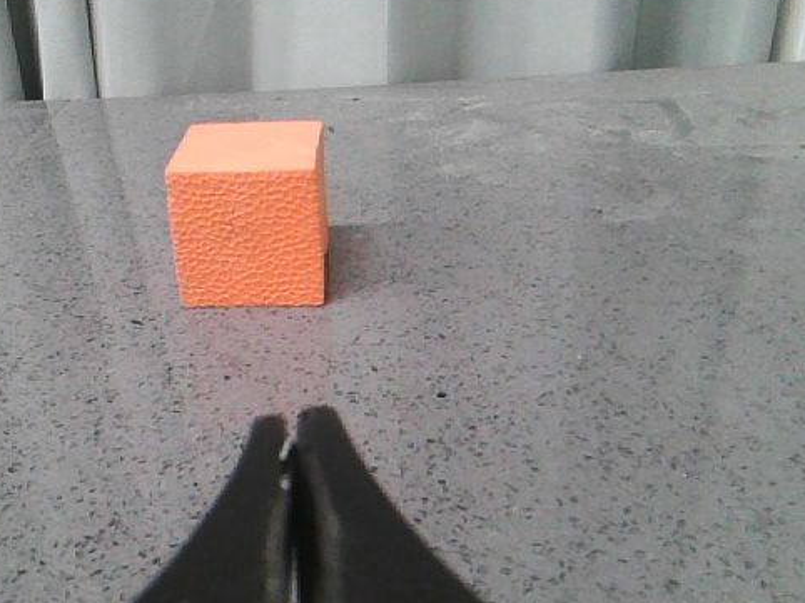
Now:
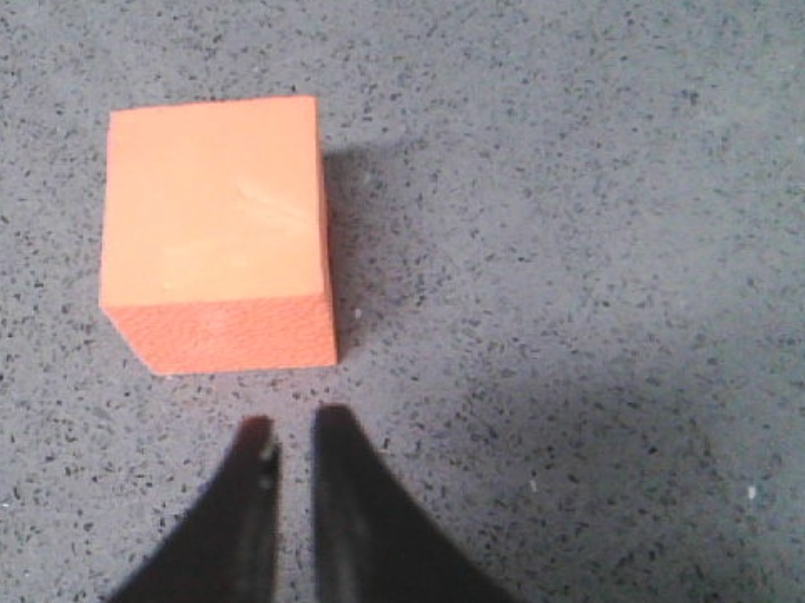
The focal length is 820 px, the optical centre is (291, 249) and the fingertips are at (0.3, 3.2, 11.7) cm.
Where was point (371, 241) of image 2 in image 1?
[359, 259]
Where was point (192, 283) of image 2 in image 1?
[229, 165]
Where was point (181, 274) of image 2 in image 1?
[223, 163]
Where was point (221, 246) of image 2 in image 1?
[251, 155]
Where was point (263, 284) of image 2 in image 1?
[275, 165]
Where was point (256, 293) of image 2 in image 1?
[270, 168]
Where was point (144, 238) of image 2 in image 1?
[202, 153]
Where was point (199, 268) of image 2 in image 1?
[235, 161]
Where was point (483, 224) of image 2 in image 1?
[443, 254]
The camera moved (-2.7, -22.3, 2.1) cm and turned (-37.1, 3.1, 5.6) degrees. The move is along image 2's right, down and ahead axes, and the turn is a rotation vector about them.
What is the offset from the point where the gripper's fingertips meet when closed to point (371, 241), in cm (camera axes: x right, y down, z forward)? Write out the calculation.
In image 1: (359, 259)
Lens distortion: small
With the camera's turn undone = (359, 259) rotated by (37.1, -3.1, -5.6) degrees = (294, -360)
Disparity in y = -360 - 241 = -601 px
Pixels from centre = -360 - 249 = -609 px
Depth = (focal length · move down - pixels from centre · move ahead) / disparity = (820 · (-22.3) - (-609) · 2.1) / (-601) = (-18286 - (-1278.9)) / (-601) = -17007.1 / (-601) = 28.3 cm
Right of the camera = (x - centre x) · depth / focal length = (371 - 291) · 28.3 / 820 = 2.8 cm
Down from the camera = (y - centre y) · depth / focal length = (241 - 249) · 28.3 / 820 = -0.3 cm
Offset = (right, down, depth) - fingertips = (2.8, -0.3, 28.3) - (0.3, 3.2, 11.7) = (2.5, -3.5, 16.6) cm
Between the fingers? no
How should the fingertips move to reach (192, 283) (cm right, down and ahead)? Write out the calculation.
In image 1: (229, 165)
Lens distortion: small
With the camera's turn undone = (229, 165) rotated by (37.1, -3.1, -5.6) degrees = (108, -503)
Disparity in y = -503 - 283 = -786 px
Pixels from centre = -503 - 249 = -752 px
Depth = (focal length · move down - pixels from centre · move ahead) / disparity = (820 · (-22.3) - (-752) · 2.1) / (-786) = (-18286 - (-1579.2)) / (-786) = -16706.8 / (-786) = 21.3 cm
Right of the camera = (x - centre x) · depth / focal length = (192 - 291) · 21.3 / 820 = -2.6 cm
Down from the camera = (y - centre y) · depth / focal length = (283 - 249) · 21.3 / 820 = 0.9 cm
Offset = (right, down, depth) - fingertips = (-2.6, 0.9, 21.3) - (0.3, 3.2, 11.7) = (-2.9, -2.3, 9.6) cm
Between the fingers? no
